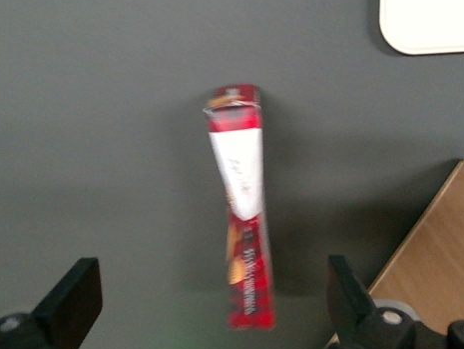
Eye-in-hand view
Operator: Answer left or right: which side of the box at [244, 220] is the hand on in the photo? Return JSON.
Robot: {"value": "left"}
Operator: Moving forward 8 inches, would the gripper's fingertips go farther than the box at [244, 220]? Return JSON.
Robot: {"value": true}
